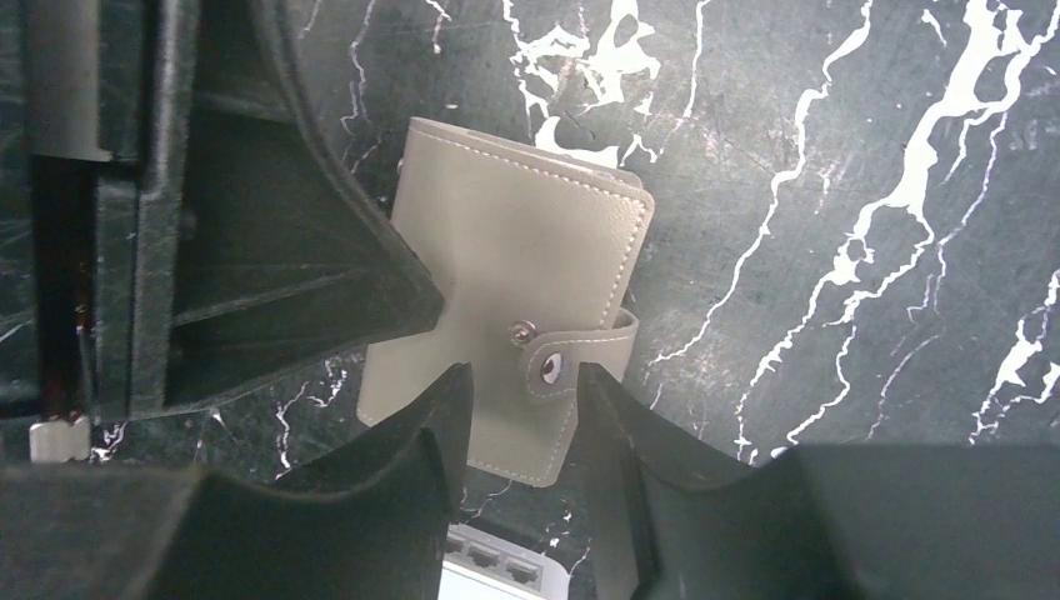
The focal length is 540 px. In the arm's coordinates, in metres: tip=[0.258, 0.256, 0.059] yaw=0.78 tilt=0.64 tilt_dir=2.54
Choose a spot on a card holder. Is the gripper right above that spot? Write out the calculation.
Card holder: pixel (520, 219)
Spot straight below the gripper: (531, 355)
Offset right in the picture ≈ -0.004 m
Offset up in the picture ≈ 0.040 m
Picture right, in the arm's axes = (cos(yaw), sin(yaw)) = (cos(0.78), sin(0.78)) = (0.711, 0.703)
Picture up, in the arm's axes = (-sin(yaw), cos(yaw)) = (-0.703, 0.711)
Move = offset right * picture right + offset up * picture up = -0.004 * (0.711, 0.703) + 0.040 * (-0.703, 0.711) = (-0.031, 0.026) m
New position = tip + move = (0.258, 0.256) + (-0.031, 0.026) = (0.227, 0.282) m
Length of the move = sqrt((-0.031)^2 + 0.026^2) = 0.040 m
Lined up (within 0.02 m)? 0.040 >= 0.02, so no
